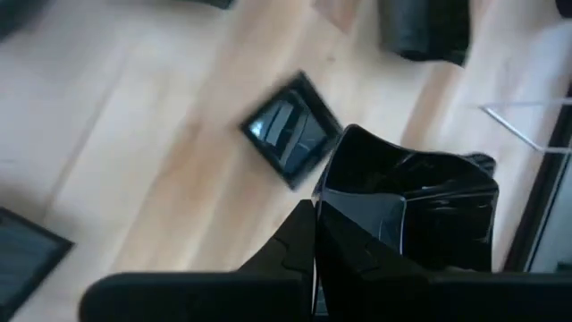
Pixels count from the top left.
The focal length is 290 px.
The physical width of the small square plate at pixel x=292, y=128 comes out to 6.0 cm.
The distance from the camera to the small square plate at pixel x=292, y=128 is 21.6 cm.
